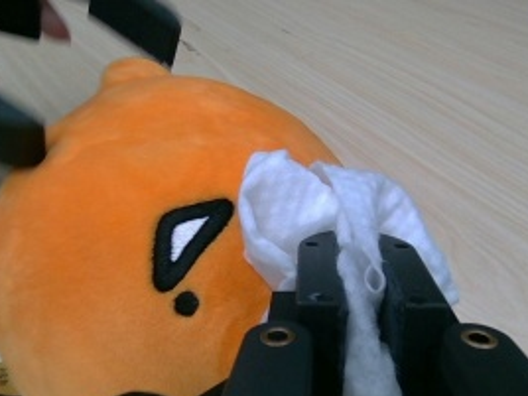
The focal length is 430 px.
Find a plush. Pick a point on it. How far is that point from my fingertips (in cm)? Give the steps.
Where the fingertips would meet: pixel (342, 269), depth ≈ 11.2 cm
Plush: pixel (111, 280), depth ≈ 10.5 cm
Forward = object depth - fingertip depth = 10.5 - 11.2 = -0.7 cm
Right of the fingertips ≈ -5.7 cm
Down from the fingertips ≈ 0.2 cm
Straight-line distance = sqrt(forward^2 + right^2 + down^2) = sqrt((-0.7)^2 + (-5.7)^2 + 0.2^2) = 5.7 cm
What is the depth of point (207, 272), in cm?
10.6
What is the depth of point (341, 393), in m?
0.080
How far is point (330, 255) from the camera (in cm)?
9.3
